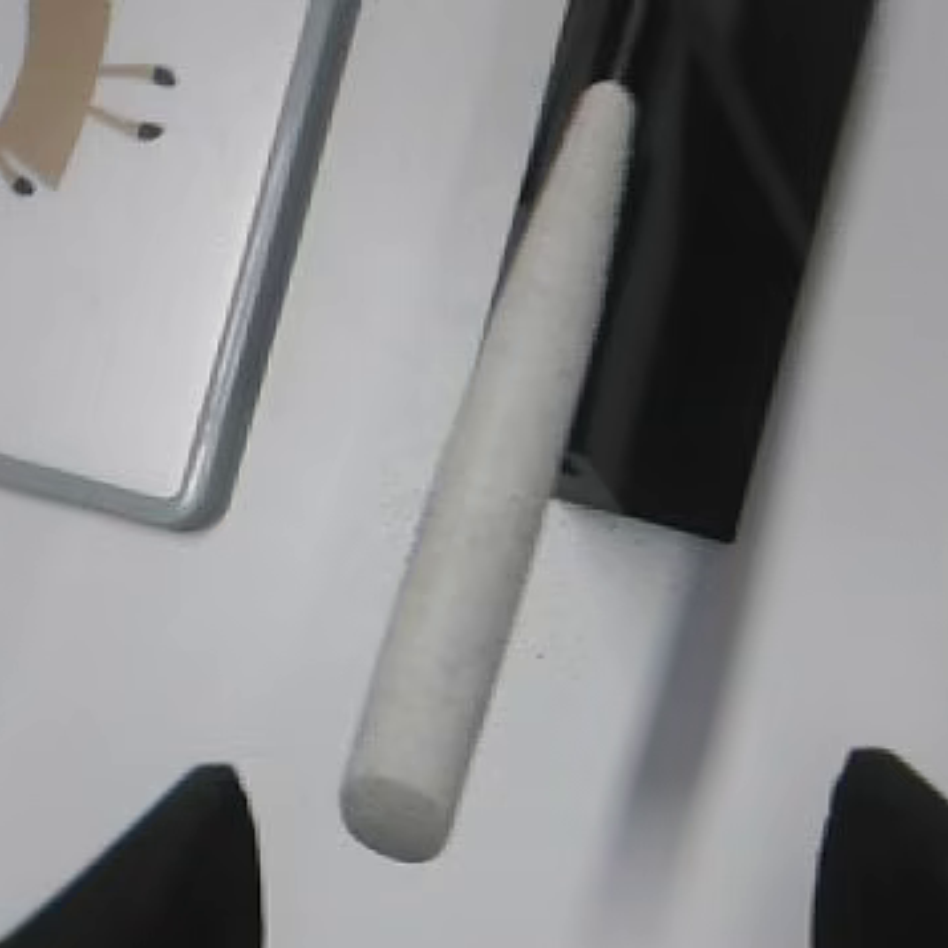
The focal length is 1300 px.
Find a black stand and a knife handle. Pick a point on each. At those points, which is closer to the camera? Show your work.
Black stand: pixel (723, 266), depth ~ 33.9 cm
Knife handle: pixel (484, 569), depth ~ 20.0 cm
Depths: 20.0 < 33.9
Closer: knife handle
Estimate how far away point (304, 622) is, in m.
0.353
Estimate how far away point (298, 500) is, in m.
0.356
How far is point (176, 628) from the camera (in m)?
0.357
